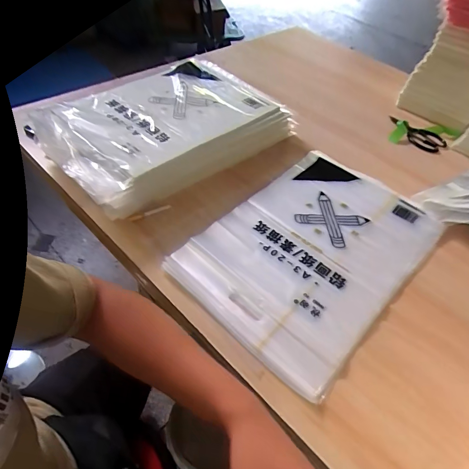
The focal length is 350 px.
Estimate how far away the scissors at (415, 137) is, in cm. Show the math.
Edges: (392, 123), (447, 145)
Real size across the view ≈ 16.1 cm
Size in pixels = sqrt((447 - 392)^2 + (145 - 123)^2) = 59 px
Depth = focal length * real size / size in pixels = 350 * 16.1 / 59 = 95.5 cm
